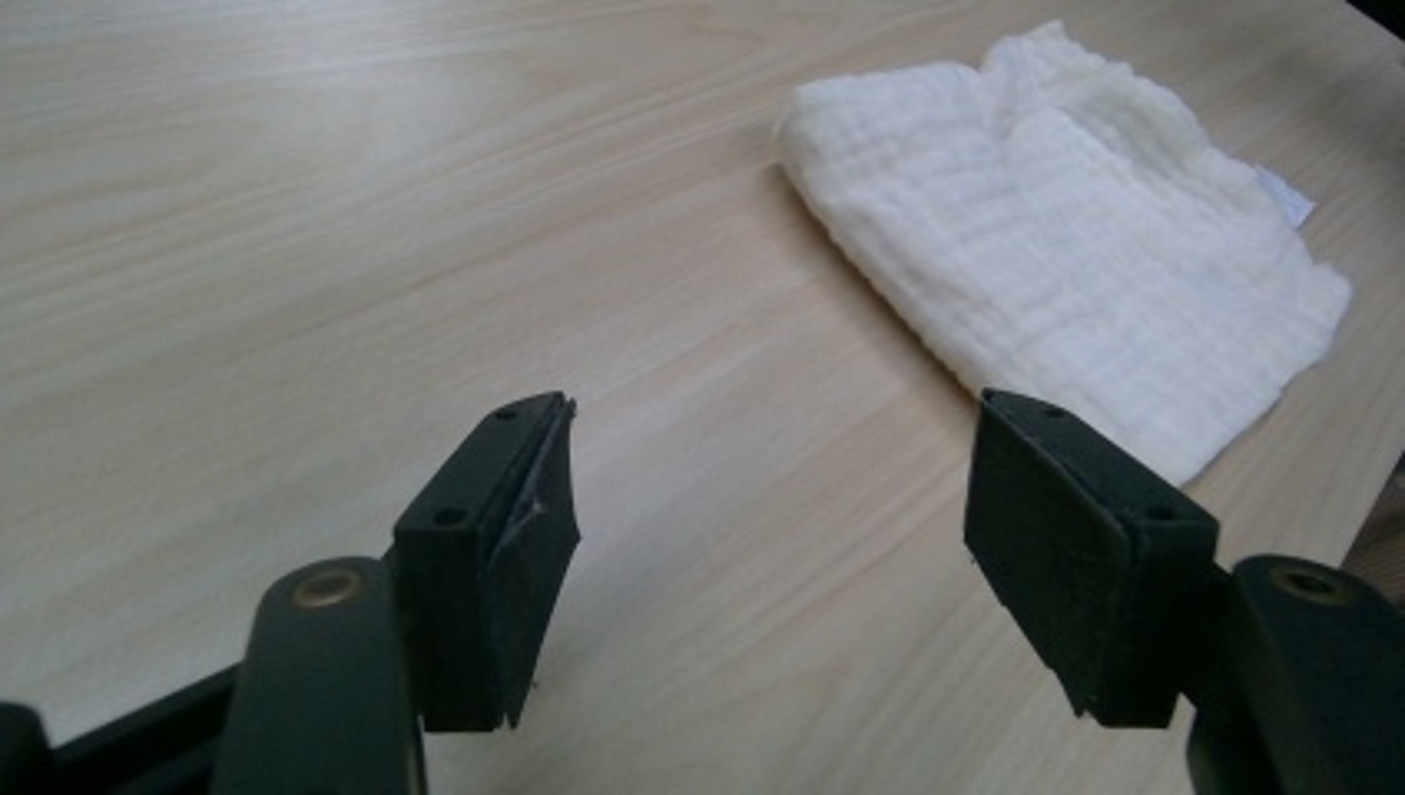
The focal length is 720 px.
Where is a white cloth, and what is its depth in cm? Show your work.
Position in the image: (1081, 250)
Edges: (905, 71), (1252, 418)
Size in the image = sqrt((1252 - 905)^2 + (418 - 71)^2) = 491 px
Physical size ≈ 14.9 cm
Depth = focal length * physical size / size in the image = 720 * 14.9 / 491 = 21.8 cm
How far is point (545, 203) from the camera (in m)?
0.19
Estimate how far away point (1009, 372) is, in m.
0.19
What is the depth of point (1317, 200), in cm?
30.1
